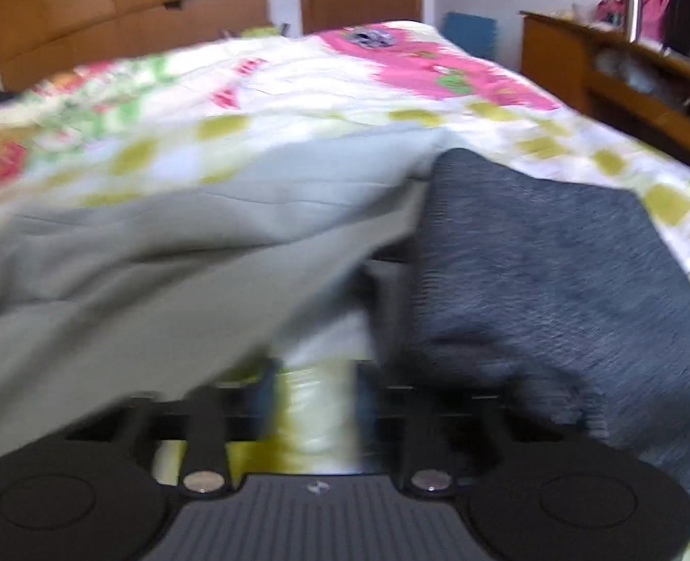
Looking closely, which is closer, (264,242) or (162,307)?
(162,307)

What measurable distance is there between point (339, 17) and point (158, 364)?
282.2 cm

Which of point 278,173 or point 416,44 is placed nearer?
point 278,173

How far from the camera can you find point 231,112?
43.1cm

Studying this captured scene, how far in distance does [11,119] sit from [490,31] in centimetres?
230.5

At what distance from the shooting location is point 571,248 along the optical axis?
0.172 m

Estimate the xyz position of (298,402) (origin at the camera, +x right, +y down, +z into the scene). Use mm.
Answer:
(-20, 53, 162)

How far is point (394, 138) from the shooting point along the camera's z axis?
287 mm

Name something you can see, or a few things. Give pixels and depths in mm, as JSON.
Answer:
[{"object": "folded dark grey garment", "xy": [555, 291], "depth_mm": 150}, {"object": "pants", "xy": [140, 265], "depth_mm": 218}]

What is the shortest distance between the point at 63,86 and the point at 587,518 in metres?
1.152

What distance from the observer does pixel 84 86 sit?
699 mm

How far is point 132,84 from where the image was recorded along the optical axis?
0.687 m

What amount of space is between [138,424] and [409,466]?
2.20 inches

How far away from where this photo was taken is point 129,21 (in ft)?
4.840

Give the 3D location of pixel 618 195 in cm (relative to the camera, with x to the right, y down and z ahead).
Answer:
(18.3, -5.6, 20.6)

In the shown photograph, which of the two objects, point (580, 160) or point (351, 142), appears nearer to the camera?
point (351, 142)

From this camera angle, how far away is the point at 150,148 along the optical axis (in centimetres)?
37.5

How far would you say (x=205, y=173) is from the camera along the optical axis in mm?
324
